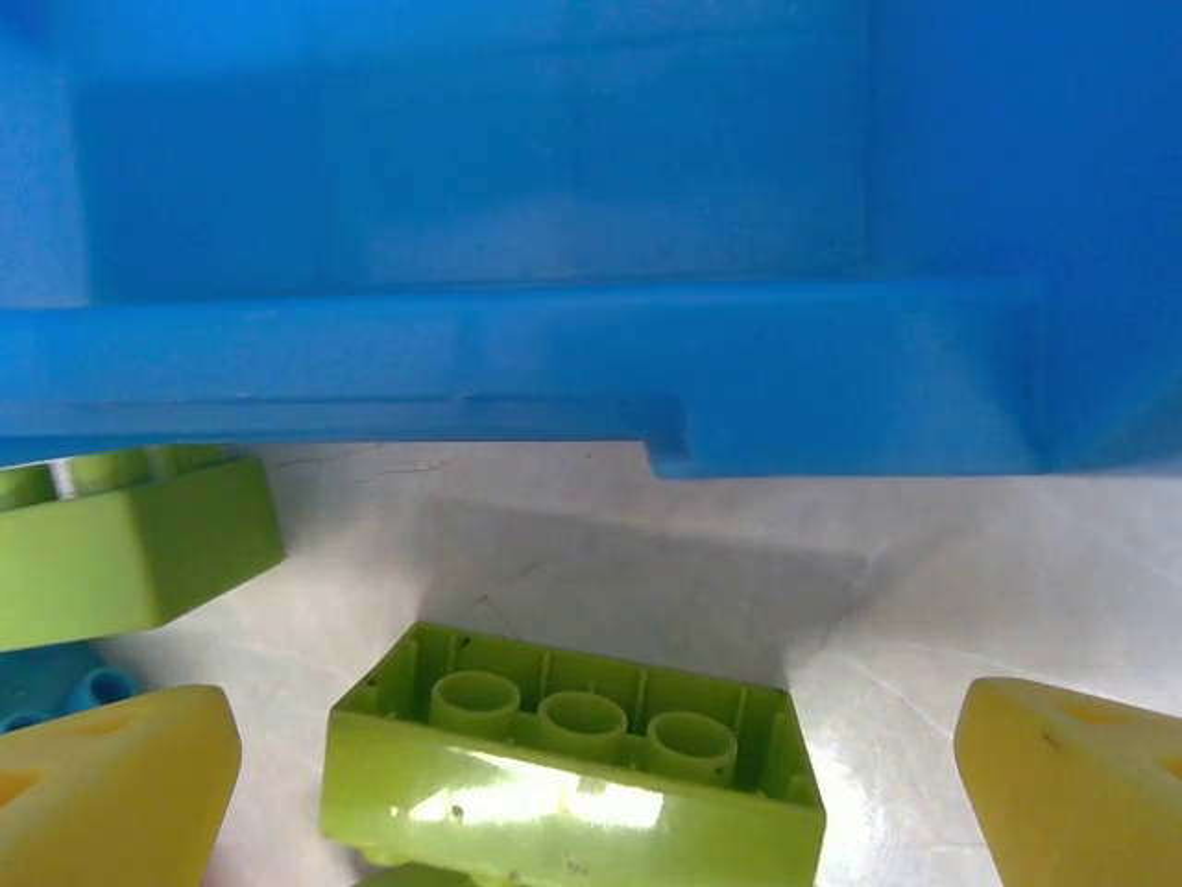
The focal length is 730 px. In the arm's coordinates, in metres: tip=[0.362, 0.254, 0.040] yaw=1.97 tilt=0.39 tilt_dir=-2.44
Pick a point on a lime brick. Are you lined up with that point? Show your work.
Lime brick: at (573, 767)
Spot straight below the gripper: (600, 695)
Offset right in the image ≈ -0.002 m
Offset up in the image ≈ -0.005 m
Image right, in the arm's axes = (cos(yaw), sin(yaw)) = (cos(1.97), sin(1.97)) = (-0.389, 0.921)
Image up, in the arm's axes = (-sin(yaw), cos(yaw)) = (-0.921, -0.389)
Move = offset right × image right + offset up × image up = -0.002 × (-0.389, 0.921) + (-0.005) × (-0.921, -0.389) = (0.005, 0.000) m
New position = tip + move = (0.362, 0.254) + (0.005, 0.000) = (0.367, 0.254) m
Length of the move = √(0.005² + 0.000²) = 0.005 m
Lined up (within 0.02 m)? 0.005 < 0.02, so yes
